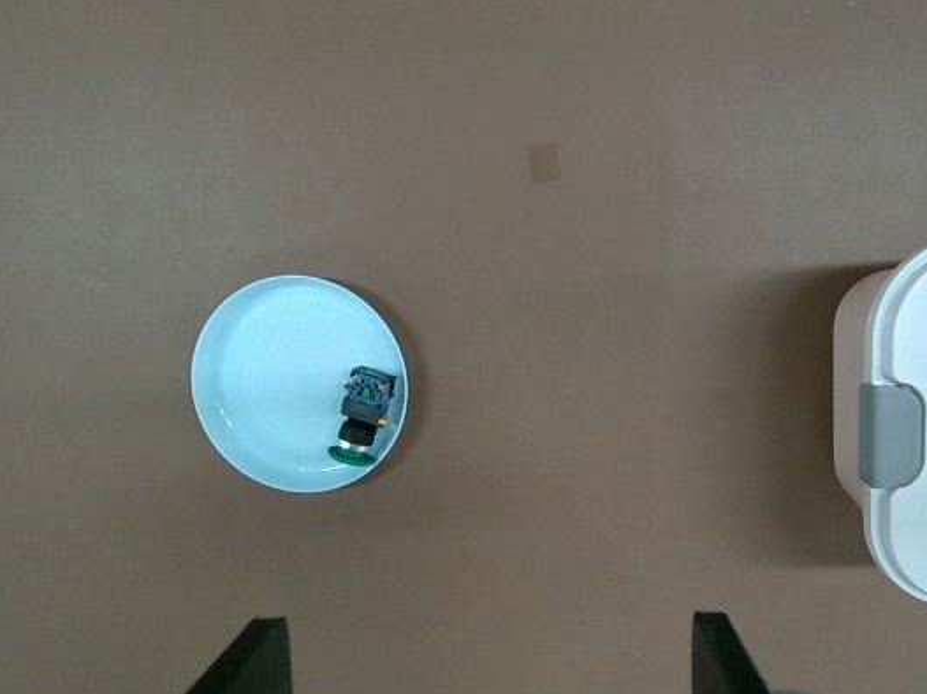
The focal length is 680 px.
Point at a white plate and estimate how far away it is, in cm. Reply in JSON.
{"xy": [277, 354], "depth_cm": 57.6}
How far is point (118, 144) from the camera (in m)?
0.558
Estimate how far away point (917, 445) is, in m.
0.410
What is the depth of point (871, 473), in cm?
41.7
